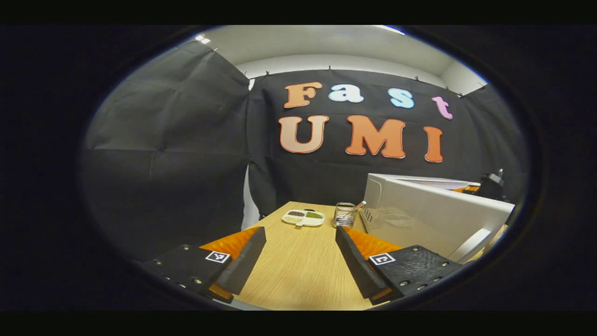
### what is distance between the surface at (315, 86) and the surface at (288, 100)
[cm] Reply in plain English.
Straight-line distance, the surface at (315, 86) to the surface at (288, 100): 22.6 cm.

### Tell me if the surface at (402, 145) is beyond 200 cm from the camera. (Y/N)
N

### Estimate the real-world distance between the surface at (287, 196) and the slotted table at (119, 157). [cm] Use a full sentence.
I can't see the slotted table here.

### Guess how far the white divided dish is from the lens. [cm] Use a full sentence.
The white divided dish lies at roughly 63.3 cm from the camera.

